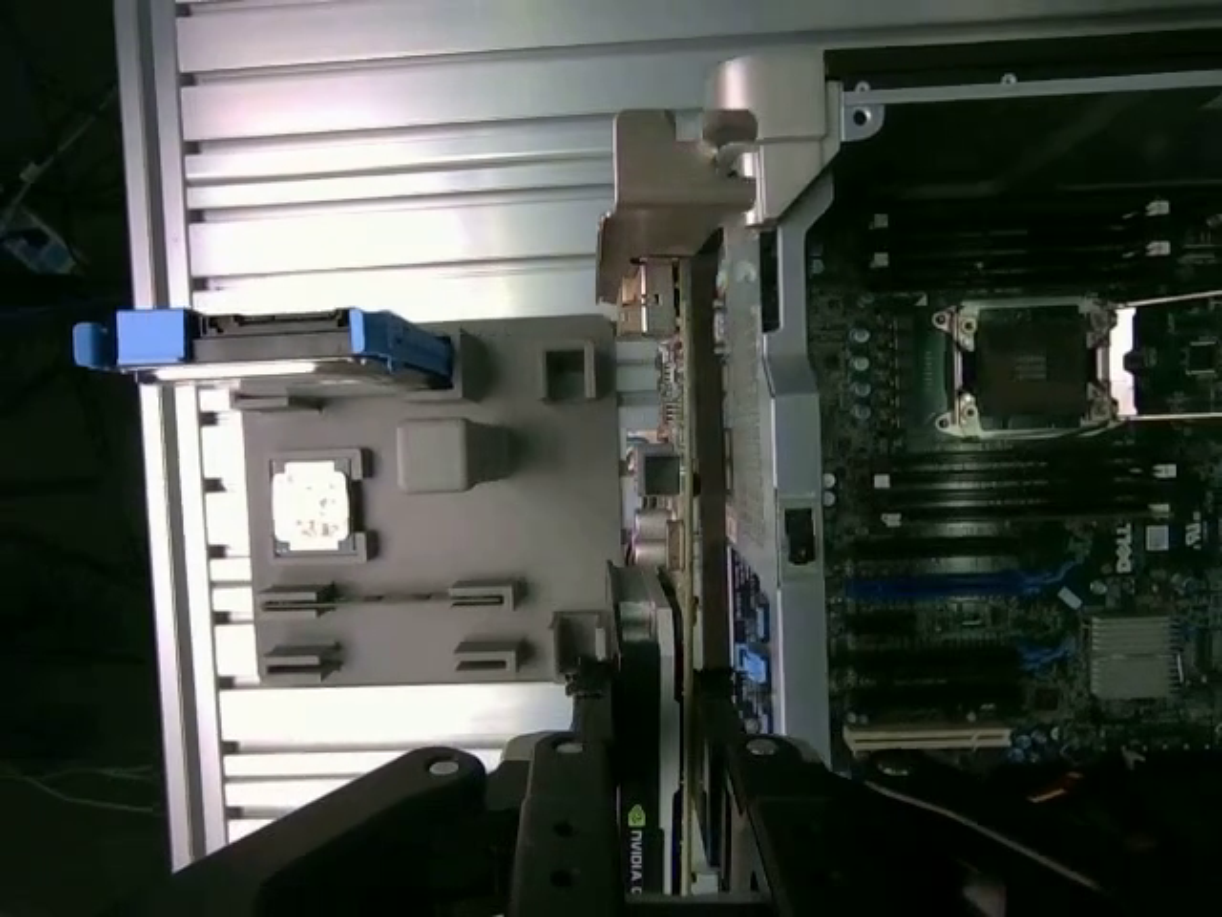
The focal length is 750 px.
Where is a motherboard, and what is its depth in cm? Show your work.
Location: (1016, 354)
Opposite edges: (1012, 202), (1032, 763)
Size in pixels = √((1032 - 1012)² + (763 - 202)²) = 561 px
Real size ≈ 30.6 cm
Distance from the camera = focal length × real size / size in pixels = 750 × 30.6 / 561 = 40.9 cm
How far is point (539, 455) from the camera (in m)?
0.437
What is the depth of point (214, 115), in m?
0.445
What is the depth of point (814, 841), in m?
0.083
